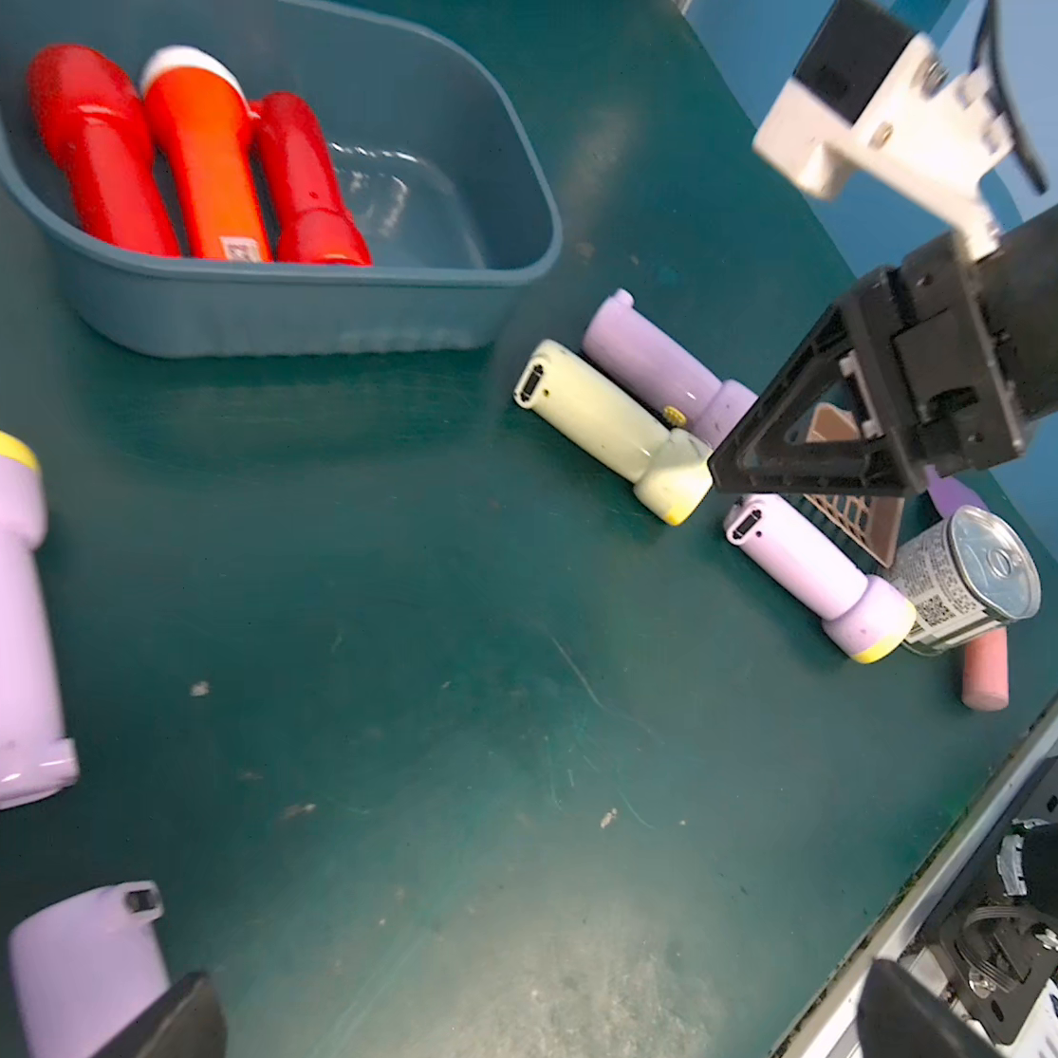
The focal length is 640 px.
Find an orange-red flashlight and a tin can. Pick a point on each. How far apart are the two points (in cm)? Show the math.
Orange-red flashlight: pixel (204, 157), depth: about 28.8 cm
Tin can: pixel (957, 584), depth: about 37.2 cm
Difference across the image: about 43.5 cm
Depth difference = 37.2 - 28.8 = 8.4 cm
Straight-line distance = sqrt(difference across the image^2 + depth difference^2) = sqrt(43.5^2 + 8.4^2) = 44.3 cm
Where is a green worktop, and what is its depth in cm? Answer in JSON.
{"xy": [426, 739], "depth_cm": 27.7}
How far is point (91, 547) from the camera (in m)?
0.250
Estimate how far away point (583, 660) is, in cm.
32.1
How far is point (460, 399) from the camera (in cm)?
34.5
